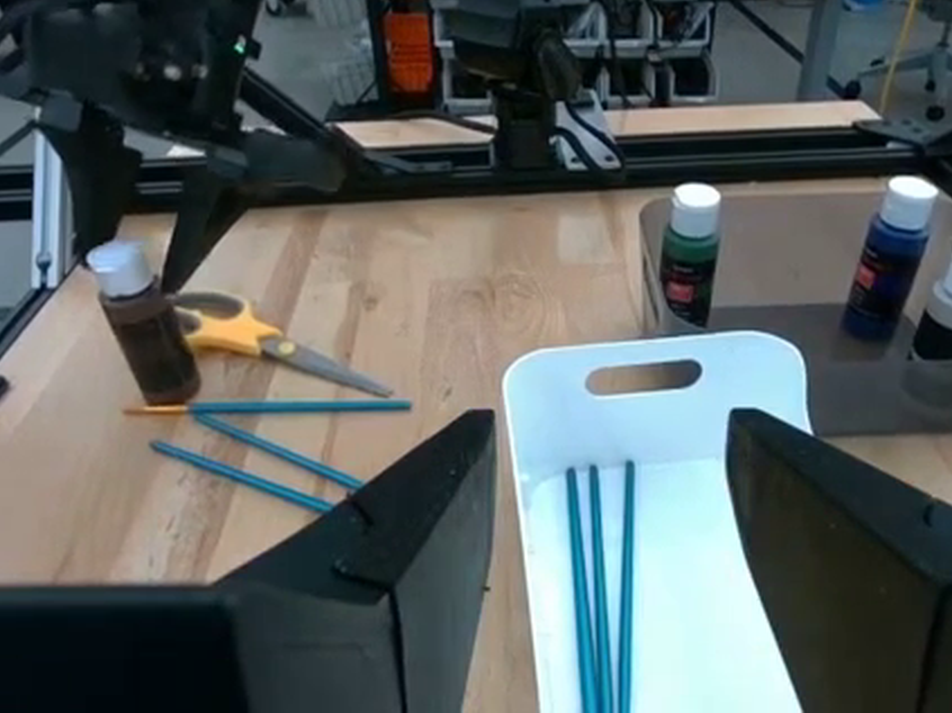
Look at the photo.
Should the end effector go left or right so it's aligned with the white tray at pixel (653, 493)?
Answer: Right.
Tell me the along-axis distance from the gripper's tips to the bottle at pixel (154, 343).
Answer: 0.279 metres.
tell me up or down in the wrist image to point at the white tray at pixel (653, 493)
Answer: Down.
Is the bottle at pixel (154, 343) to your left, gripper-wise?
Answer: Yes.
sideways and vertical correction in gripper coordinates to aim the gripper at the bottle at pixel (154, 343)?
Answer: Left: 0.228 metres and down: 0.104 metres.
